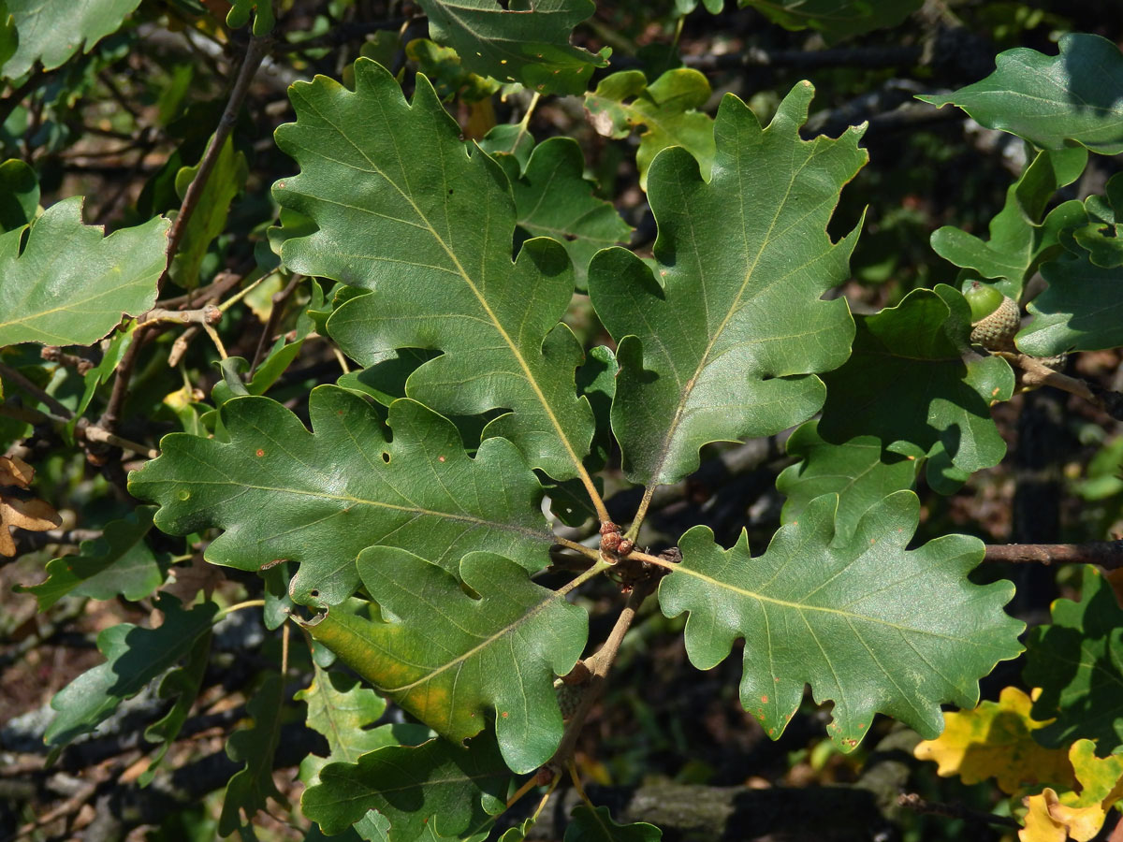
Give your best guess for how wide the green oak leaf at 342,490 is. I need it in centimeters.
4.3 cm
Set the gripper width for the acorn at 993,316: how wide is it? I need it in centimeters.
1.1 cm
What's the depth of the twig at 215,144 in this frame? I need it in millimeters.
371 mm
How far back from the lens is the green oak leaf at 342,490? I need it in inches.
12.4 in
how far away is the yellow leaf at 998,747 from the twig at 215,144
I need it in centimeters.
26.2 cm
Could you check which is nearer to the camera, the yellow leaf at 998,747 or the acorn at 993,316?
the acorn
